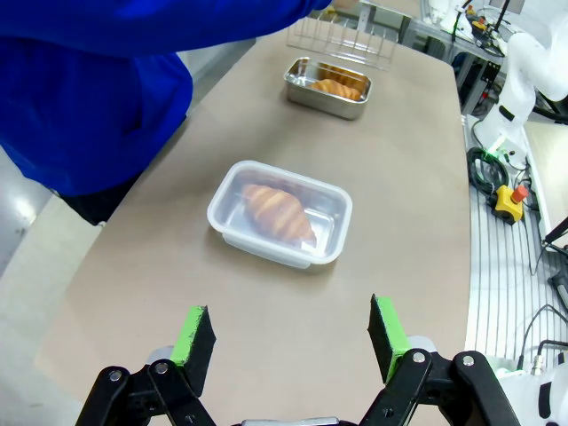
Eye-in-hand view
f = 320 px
max dimension of the container located at <324, 203> ... 20 centimeters
distance camera to the croissant located at <277, 212> ... 47 centimeters
width (the container located at <324, 203>) ... 13 centimeters
distance the container located at <324, 203> to the croissant located at <277, 212> ... 8 centimeters
